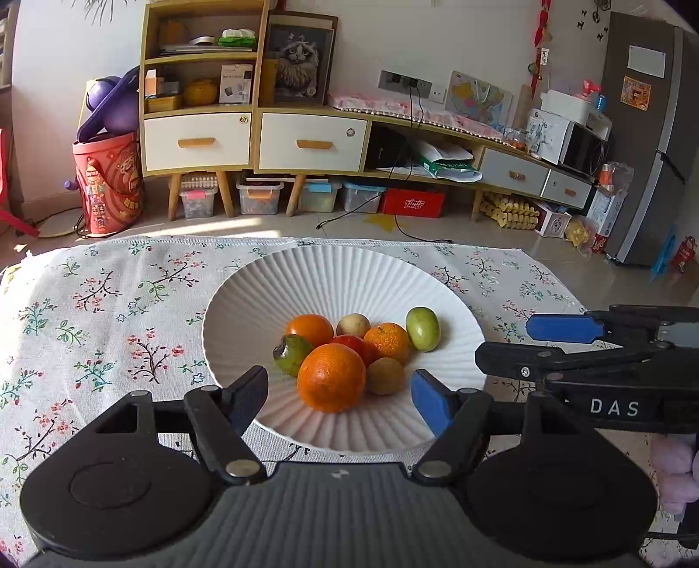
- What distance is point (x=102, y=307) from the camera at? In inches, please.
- 9.7 in
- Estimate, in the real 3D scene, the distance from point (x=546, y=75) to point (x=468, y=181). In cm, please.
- 95.9 cm
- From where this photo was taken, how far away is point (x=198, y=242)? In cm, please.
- 34.5 cm
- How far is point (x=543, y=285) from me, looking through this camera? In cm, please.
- 42.3 cm
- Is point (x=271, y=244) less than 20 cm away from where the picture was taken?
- No
